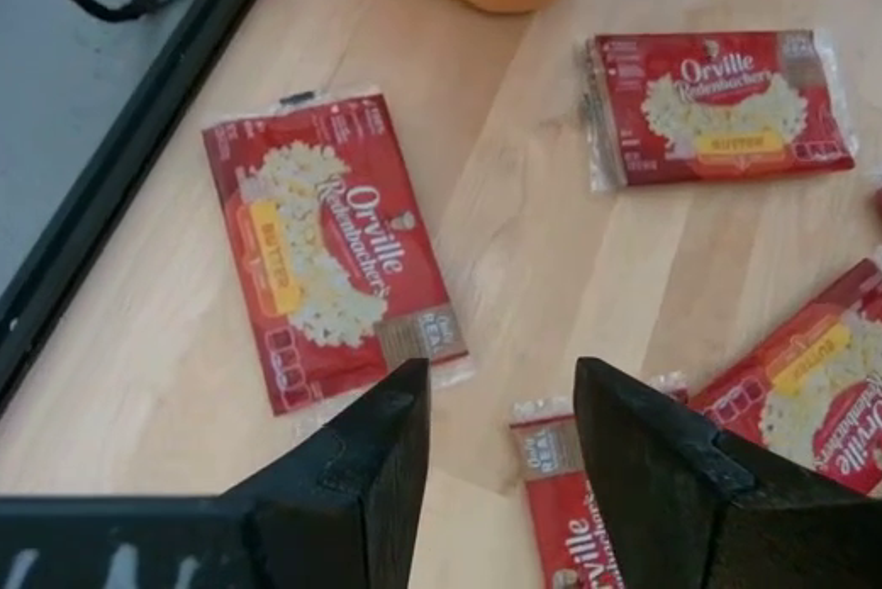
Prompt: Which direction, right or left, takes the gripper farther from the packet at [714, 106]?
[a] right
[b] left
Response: b

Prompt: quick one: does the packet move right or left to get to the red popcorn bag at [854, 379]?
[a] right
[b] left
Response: a

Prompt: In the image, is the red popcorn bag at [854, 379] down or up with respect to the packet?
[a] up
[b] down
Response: b

